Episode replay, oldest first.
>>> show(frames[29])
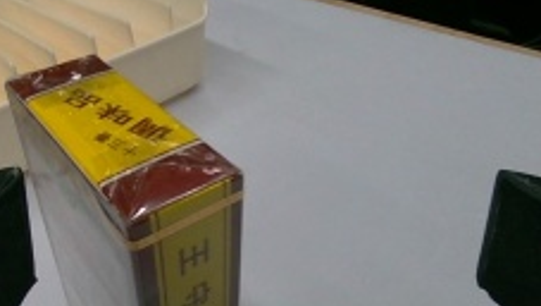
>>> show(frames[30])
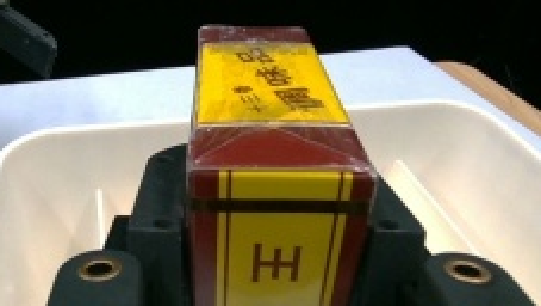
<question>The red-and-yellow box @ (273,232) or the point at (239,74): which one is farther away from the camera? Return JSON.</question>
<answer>{"result": "point at (239,74)"}</answer>
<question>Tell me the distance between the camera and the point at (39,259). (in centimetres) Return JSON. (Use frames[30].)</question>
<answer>{"result_cm": 22.3}</answer>
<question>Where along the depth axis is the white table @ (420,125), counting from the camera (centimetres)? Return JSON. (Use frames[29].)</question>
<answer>{"result_cm": 32.0}</answer>
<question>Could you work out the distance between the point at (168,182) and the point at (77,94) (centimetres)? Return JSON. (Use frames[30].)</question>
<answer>{"result_cm": 36.2}</answer>
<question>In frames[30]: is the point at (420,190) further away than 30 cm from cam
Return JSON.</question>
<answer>{"result": false}</answer>
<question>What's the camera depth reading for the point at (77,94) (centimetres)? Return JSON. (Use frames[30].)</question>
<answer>{"result_cm": 41.8}</answer>
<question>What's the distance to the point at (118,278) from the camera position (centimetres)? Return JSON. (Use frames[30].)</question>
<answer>{"result_cm": 6.7}</answer>
